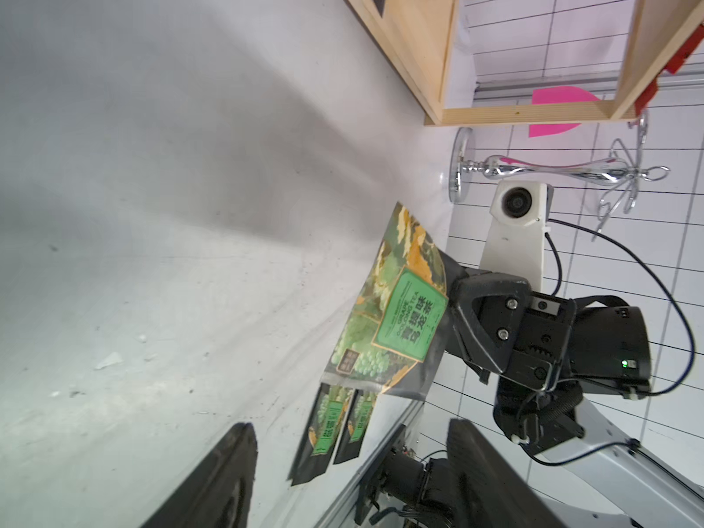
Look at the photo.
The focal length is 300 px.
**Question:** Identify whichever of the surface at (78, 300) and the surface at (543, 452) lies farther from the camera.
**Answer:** surface at (543, 452)

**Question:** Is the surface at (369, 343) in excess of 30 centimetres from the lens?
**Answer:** no

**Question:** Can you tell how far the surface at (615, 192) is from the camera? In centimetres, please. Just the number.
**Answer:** 61.9

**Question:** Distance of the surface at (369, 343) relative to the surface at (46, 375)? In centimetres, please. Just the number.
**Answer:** 12.2

